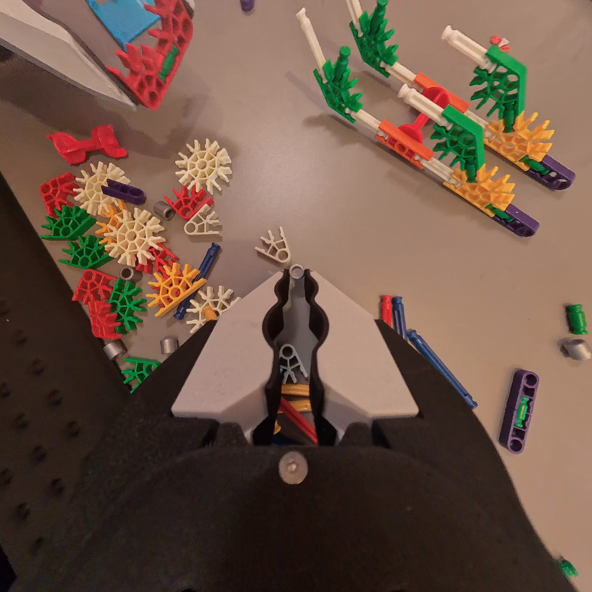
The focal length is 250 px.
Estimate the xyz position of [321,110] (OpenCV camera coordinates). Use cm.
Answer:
(1.8, -12.9, 17.2)

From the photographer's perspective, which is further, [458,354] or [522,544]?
[458,354]

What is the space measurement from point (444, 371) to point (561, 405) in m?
0.071

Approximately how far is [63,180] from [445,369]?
0.283 metres

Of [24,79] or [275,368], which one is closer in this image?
[275,368]

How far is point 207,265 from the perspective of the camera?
16.3 cm

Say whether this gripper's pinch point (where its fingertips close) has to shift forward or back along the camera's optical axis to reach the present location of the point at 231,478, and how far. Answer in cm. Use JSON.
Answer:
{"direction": "back", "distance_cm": 10.5}

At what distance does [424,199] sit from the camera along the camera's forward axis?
0.163 meters

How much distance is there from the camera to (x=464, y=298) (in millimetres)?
156

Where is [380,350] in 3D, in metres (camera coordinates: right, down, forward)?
(0.028, 0.018, 0.082)

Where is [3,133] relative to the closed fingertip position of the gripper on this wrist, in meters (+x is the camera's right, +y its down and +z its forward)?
(-0.218, -0.106, 0.033)

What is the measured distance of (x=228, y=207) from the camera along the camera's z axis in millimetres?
171

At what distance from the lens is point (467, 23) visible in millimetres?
170

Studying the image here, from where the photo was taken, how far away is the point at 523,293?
15.4cm

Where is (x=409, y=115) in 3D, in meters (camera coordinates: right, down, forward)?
(0.076, -0.122, 0.168)

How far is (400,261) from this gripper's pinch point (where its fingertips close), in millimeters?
68

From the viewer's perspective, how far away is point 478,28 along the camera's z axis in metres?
0.170

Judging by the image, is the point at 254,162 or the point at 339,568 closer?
the point at 339,568

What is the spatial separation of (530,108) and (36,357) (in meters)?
0.348

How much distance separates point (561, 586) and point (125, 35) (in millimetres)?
326

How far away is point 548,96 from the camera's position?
0.163 meters

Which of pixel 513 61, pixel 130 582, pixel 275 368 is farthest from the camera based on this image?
pixel 513 61

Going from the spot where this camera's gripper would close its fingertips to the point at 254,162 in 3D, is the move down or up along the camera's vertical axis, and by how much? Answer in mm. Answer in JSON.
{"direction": "up", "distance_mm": 77}

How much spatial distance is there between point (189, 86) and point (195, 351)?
20.2cm

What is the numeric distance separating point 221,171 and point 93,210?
9.3 centimetres

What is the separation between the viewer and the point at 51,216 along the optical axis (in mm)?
173

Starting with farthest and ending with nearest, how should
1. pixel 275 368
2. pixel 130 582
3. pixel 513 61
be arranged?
pixel 513 61 > pixel 275 368 > pixel 130 582
